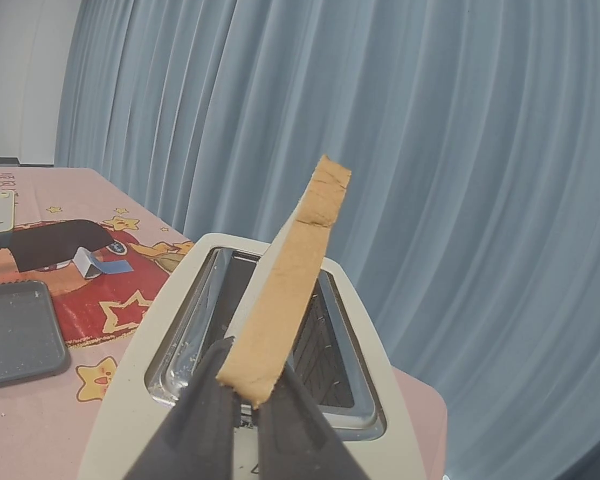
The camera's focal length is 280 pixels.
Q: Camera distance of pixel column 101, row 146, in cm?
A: ~178.7 centimeters.
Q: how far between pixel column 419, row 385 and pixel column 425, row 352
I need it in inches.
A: ~23.2 inches.
